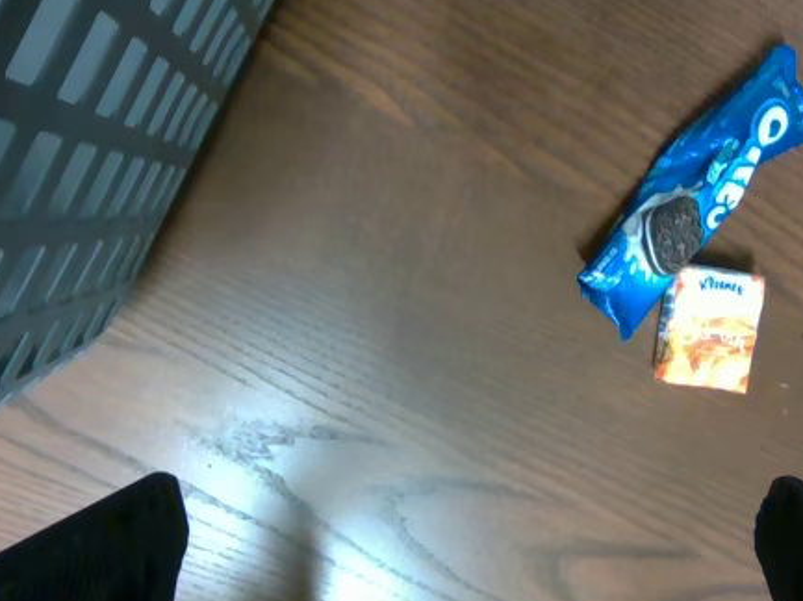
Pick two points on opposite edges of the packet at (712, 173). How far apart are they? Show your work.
Actual size ≈ 17.6 cm
Edge pixels: (592, 301), (798, 84)
Apparent size = √((798 - 592)² + (301 - 84)²) = 299 px
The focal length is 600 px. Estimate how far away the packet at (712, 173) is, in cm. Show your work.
Distance from the camera = focal length × actual size / apparent size = 600 × 17.6 / 299 = 35.3 cm
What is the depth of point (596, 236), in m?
0.38
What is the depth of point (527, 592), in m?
0.39
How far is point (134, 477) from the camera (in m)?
0.36
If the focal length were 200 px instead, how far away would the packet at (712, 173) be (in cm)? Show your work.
Distance from the camera = focal length × actual size / apparent size = 200 × 17.6 / 299 = 11.8 cm
